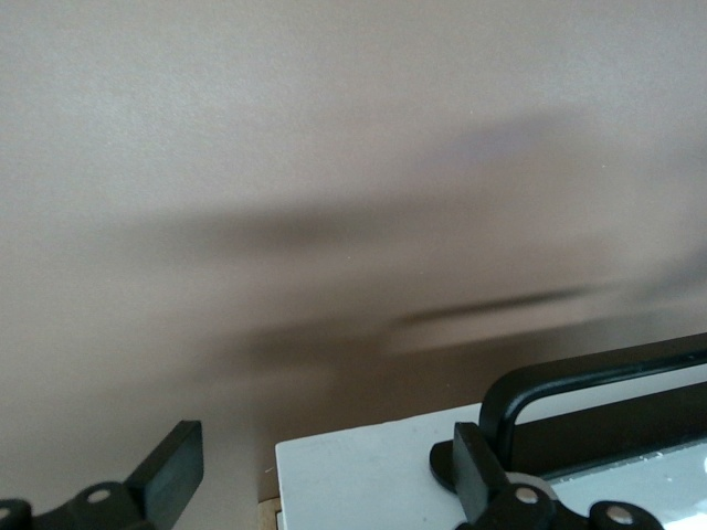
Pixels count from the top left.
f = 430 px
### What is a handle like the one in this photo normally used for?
It is normally used for gripping something so you can pull, lift or open it.

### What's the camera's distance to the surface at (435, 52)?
26.2 centimetres.

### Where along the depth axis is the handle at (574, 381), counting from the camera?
16.3 centimetres.

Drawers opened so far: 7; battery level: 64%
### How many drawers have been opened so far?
So far, 7 drawers have been opened.

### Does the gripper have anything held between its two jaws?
No, nothing is clamped between the two jaws, which are wide apart.

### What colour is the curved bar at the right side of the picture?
The curved bar is black.

